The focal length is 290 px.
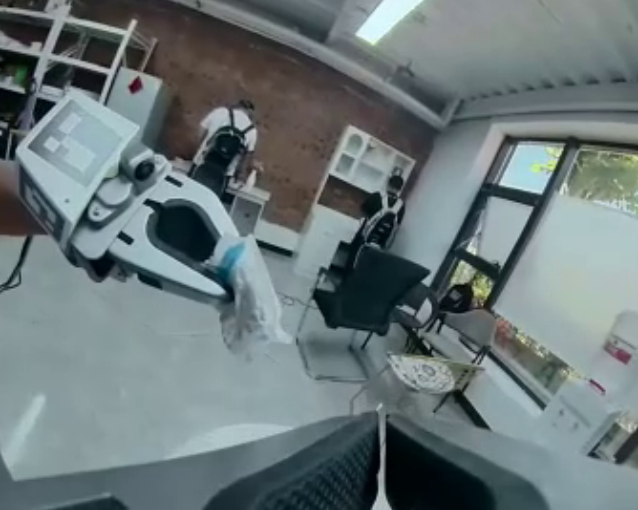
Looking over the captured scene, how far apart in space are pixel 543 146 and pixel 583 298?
188.0 cm

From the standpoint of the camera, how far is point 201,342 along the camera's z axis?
1981 mm

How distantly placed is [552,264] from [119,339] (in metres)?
3.498

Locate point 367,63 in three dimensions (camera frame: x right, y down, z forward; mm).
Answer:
(569, -2623, 3519)

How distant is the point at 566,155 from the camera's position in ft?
7.104

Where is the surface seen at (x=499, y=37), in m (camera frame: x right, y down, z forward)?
(1.518, -2.018, 1.919)

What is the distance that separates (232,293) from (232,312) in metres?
0.017

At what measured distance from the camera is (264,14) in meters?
3.287

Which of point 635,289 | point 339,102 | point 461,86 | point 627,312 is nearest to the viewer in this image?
point 627,312

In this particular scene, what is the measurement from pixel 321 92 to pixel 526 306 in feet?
12.366

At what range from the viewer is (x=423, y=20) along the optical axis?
2.269 m

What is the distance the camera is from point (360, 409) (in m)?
1.853

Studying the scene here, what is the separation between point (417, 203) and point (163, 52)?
13.918ft

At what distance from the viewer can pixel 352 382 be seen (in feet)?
6.943

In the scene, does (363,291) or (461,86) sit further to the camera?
(461,86)

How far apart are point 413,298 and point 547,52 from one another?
8.932 feet

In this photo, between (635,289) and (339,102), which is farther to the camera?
(339,102)

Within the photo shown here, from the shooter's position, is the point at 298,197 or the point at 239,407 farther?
the point at 298,197

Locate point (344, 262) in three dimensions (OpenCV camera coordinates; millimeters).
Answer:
(352, 105, 3979)

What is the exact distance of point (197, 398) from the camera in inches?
59.99

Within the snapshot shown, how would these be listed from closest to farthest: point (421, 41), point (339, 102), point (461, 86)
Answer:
point (421, 41)
point (461, 86)
point (339, 102)

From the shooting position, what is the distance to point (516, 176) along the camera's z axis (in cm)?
288.5

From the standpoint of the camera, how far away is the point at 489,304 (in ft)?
8.672
